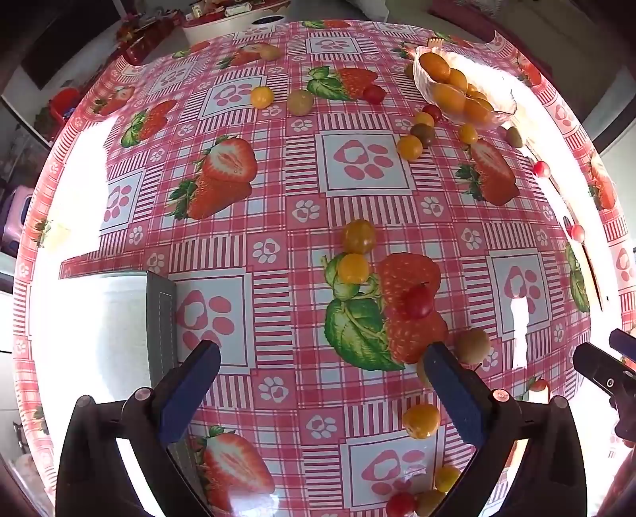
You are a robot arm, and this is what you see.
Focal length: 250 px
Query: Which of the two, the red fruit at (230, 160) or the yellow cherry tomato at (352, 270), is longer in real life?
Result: The red fruit
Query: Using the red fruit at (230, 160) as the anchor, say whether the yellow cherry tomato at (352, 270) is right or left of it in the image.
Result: Right
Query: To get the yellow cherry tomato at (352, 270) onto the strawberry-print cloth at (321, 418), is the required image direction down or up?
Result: Down
